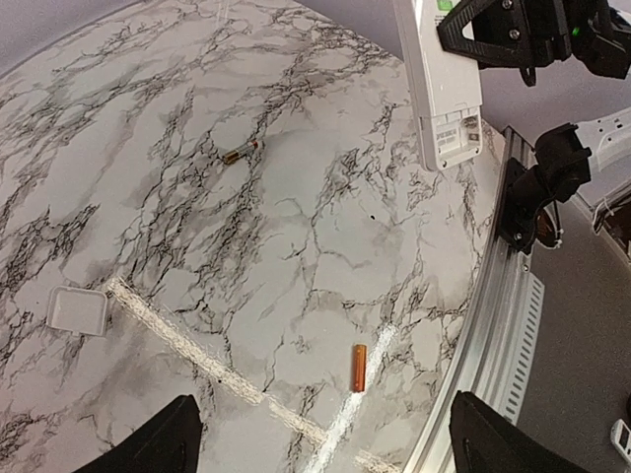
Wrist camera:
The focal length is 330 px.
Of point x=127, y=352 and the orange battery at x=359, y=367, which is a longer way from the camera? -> the orange battery at x=359, y=367
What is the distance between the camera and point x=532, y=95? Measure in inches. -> 20.3 inches
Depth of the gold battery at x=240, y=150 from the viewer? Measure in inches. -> 13.5 inches
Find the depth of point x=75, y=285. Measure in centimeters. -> 23.7 centimeters
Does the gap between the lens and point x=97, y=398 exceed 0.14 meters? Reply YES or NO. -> YES
